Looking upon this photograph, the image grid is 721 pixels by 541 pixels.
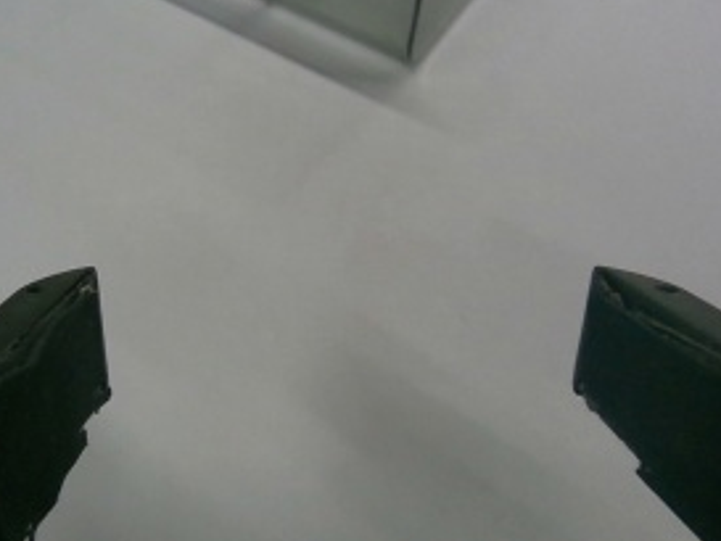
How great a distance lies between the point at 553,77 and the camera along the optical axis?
199 millimetres

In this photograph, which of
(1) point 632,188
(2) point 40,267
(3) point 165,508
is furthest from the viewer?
(1) point 632,188

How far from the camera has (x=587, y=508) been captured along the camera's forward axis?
0.14m

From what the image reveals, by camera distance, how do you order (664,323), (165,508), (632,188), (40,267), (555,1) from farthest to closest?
1. (555,1)
2. (632,188)
3. (40,267)
4. (165,508)
5. (664,323)

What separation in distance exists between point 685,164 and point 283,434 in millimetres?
145

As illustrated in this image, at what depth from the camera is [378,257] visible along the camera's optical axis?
0.17 m

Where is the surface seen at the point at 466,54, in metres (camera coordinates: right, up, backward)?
(0.036, 0.075, -0.202)

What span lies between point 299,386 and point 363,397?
0.055 feet

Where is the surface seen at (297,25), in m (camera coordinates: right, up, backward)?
(-0.023, 0.088, -0.203)

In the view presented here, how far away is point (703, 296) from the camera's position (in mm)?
169

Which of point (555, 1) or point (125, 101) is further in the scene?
point (555, 1)

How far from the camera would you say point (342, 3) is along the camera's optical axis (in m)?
0.21

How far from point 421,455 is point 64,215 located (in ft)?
0.41

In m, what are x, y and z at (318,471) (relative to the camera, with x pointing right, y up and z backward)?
(-0.011, -0.050, -0.144)

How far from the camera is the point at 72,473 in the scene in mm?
138

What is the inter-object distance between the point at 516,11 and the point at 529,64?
0.03 meters

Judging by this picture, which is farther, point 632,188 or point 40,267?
point 632,188

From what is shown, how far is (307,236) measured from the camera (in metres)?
0.17

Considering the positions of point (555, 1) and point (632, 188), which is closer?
point (632, 188)

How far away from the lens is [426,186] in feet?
0.59

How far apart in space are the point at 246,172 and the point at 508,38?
4.09 inches

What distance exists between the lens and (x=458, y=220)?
0.17 metres

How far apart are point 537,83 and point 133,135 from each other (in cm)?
13.5
